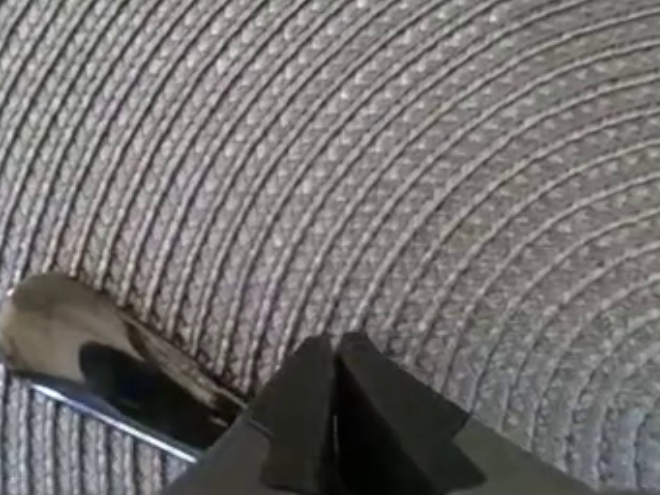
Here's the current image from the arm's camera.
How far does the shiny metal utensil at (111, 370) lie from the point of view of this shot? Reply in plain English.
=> The camera is 102 millimetres from the shiny metal utensil at (111, 370).
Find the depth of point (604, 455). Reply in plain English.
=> Close to 104 millimetres.
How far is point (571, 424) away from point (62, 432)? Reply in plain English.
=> Around 88 millimetres.
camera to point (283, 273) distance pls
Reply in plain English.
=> Maybe 108 millimetres.
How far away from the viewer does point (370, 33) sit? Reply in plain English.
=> Somewhere near 110 millimetres.
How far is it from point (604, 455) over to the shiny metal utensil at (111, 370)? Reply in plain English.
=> approx 82 millimetres
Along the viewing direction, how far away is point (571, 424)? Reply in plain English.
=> Roughly 105 millimetres.
